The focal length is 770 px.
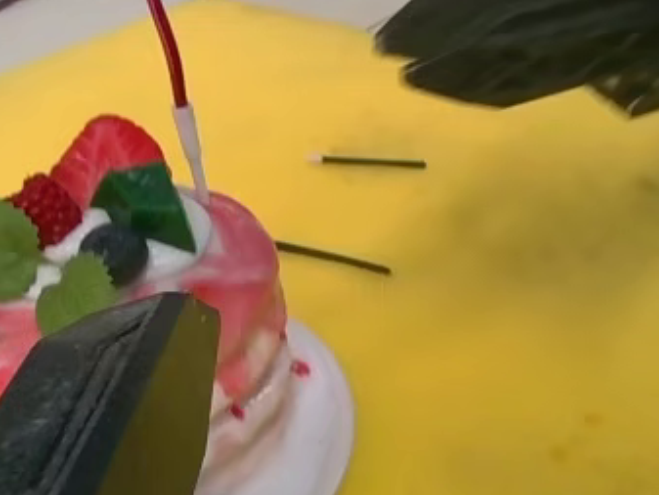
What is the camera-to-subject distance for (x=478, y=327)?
27.1 cm

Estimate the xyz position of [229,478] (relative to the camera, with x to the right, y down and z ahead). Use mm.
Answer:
(-26, 59, 199)

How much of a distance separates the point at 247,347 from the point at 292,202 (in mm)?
157

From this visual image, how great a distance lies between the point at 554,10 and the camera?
0.195 m

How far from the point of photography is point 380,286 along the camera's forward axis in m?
0.292

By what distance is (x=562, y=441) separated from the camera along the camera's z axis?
9.00 inches

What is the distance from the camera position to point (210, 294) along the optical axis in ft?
0.604

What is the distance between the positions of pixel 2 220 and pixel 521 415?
156 mm

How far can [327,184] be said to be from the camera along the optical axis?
35.4 centimetres

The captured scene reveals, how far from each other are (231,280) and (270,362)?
27 mm

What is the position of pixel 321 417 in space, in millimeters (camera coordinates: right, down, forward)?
(-3, 49, 225)

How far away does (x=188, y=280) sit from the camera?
18.3 cm

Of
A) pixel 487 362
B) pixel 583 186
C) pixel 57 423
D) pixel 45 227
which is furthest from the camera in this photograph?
pixel 583 186

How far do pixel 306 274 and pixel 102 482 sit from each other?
0.772ft

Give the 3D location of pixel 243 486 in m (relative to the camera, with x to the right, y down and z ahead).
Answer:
(-0.022, 0.061, 0.201)

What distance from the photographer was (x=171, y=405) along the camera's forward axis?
0.082 m

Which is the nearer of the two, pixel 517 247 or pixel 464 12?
pixel 464 12

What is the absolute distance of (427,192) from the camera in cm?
34.5

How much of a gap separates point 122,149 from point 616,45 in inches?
5.19

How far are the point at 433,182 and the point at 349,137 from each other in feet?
0.189

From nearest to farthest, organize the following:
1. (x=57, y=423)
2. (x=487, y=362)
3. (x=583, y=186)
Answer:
(x=57, y=423), (x=487, y=362), (x=583, y=186)

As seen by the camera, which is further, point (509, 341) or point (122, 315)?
point (509, 341)

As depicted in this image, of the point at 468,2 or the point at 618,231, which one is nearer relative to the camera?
the point at 468,2
